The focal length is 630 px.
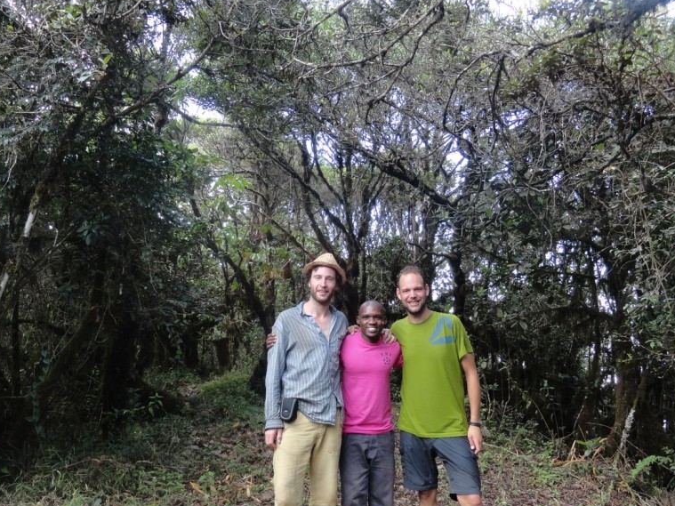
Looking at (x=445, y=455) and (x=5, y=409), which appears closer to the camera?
(x=445, y=455)

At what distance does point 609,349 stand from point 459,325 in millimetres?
5620

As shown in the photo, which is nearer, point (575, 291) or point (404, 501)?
point (404, 501)

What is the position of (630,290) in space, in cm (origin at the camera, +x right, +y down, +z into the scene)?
(343, 45, 768)

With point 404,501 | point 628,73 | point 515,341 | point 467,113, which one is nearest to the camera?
point 628,73

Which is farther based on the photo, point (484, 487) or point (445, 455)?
point (484, 487)

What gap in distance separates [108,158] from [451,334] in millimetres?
4198

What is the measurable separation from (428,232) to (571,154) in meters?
3.16

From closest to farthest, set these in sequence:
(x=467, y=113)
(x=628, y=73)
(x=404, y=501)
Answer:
(x=628, y=73), (x=404, y=501), (x=467, y=113)

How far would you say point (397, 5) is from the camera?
706 centimetres

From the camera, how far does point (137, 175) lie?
662cm

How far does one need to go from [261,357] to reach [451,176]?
4100mm

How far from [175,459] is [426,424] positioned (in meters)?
3.63

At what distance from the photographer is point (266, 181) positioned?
11.2 m

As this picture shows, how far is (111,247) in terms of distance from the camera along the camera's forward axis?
22.5 ft

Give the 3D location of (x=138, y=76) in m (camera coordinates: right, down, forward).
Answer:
(-1.97, -1.75, 6.25)

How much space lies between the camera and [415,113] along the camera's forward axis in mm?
7868

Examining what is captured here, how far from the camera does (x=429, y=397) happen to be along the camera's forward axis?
412 cm

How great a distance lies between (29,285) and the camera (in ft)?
20.6

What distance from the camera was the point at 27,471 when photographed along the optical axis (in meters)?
5.63

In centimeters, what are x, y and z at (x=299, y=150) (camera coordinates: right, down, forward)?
(-62, -165, 1030)

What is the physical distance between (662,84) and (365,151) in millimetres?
3964

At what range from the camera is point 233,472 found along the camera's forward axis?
6553 millimetres
